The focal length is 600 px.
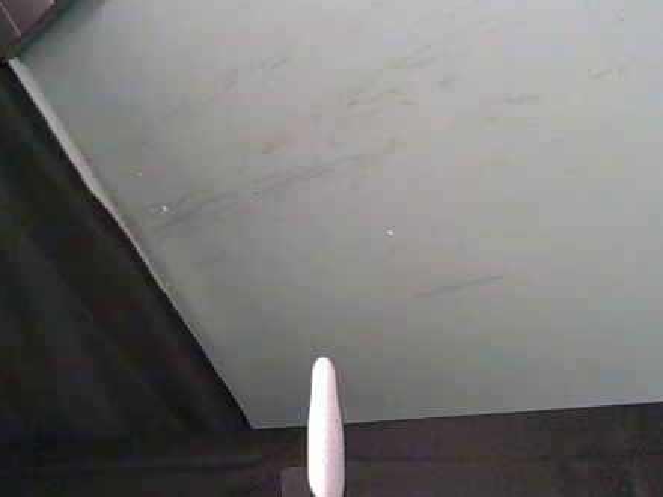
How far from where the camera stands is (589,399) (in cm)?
72.6

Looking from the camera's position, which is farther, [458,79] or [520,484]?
[458,79]

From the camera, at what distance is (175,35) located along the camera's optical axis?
27.86 inches

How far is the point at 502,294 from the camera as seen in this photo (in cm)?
70.4

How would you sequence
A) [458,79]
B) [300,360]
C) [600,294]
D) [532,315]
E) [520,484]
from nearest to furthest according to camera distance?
[520,484], [458,79], [600,294], [532,315], [300,360]

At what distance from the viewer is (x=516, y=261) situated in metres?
0.677

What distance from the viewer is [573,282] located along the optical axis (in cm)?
66.4

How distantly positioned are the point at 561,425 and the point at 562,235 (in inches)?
12.31

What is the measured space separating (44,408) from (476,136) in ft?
2.362

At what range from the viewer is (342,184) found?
71.8cm

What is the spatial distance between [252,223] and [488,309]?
1.063 feet

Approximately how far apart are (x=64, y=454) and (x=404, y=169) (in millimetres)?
530

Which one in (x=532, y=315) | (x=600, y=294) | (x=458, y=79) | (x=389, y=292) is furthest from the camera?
(x=389, y=292)

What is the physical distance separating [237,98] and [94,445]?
0.447m

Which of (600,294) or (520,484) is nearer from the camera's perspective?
(520,484)

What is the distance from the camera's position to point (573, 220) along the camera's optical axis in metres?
0.631

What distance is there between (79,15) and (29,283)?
1.264 feet

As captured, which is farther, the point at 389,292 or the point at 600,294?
the point at 389,292

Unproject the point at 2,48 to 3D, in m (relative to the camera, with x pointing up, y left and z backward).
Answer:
(0.274, 0.451, -0.782)

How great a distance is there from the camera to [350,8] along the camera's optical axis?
2.009ft

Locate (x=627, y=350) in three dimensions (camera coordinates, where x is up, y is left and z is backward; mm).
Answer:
(-113, -327, -678)

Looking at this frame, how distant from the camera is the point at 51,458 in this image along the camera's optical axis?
69.4cm

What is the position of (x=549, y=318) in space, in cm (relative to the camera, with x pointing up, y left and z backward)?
(-8.1, -24.8, -69.6)
